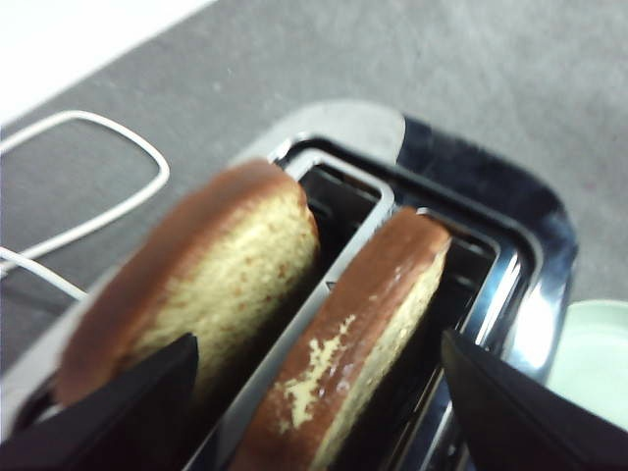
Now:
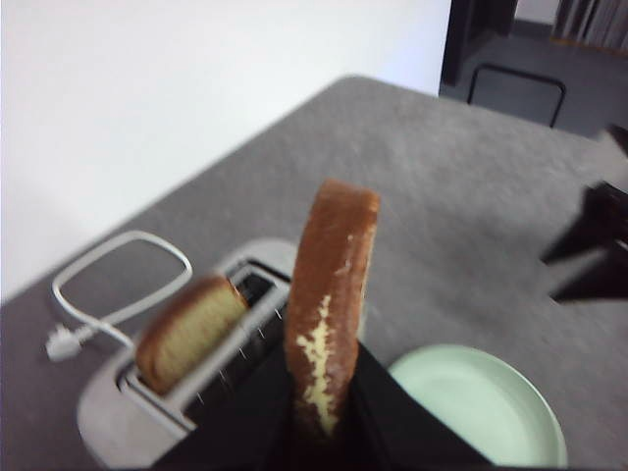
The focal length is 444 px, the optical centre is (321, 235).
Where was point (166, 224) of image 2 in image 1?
[122, 100]
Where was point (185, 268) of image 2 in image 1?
[160, 169]
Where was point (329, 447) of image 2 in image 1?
moved
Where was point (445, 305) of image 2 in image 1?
hidden
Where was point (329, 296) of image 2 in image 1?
moved
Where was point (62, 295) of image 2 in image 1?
out of view
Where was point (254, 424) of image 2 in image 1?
on the gripper
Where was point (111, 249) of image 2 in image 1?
[36, 135]
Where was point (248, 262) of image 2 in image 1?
[311, 144]
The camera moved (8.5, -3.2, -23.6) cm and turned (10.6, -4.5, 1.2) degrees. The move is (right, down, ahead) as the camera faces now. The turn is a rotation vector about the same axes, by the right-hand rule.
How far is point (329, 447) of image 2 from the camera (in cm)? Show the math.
In image 1: it moved, so can't triangulate
Estimated depth ≈ 8.9 cm
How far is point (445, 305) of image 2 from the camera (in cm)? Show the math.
In image 1: hidden, so can't triangulate
Estimated depth ≈ 63.4 cm
